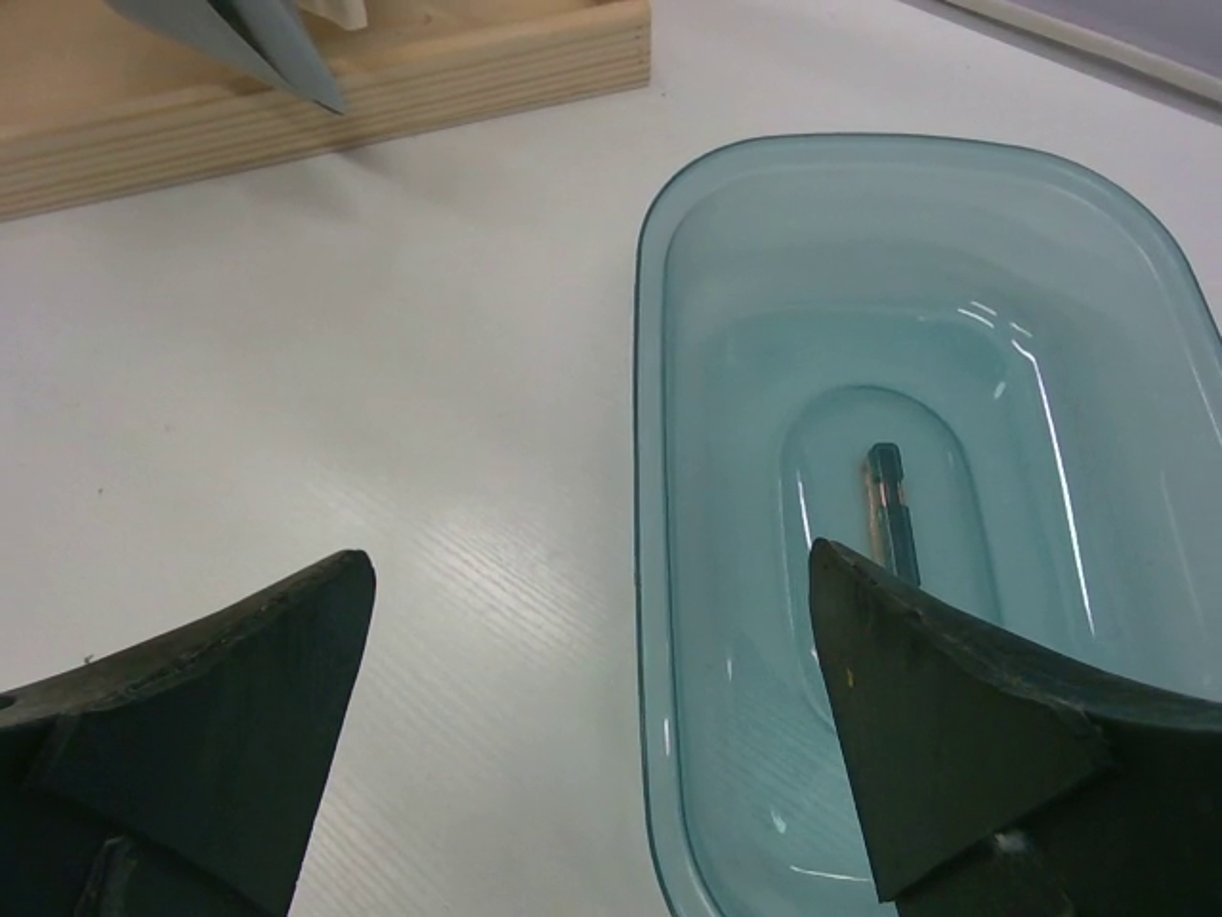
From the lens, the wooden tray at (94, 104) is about 50.4 centimetres away.
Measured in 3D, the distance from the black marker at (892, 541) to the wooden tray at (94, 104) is 57.7 centimetres.
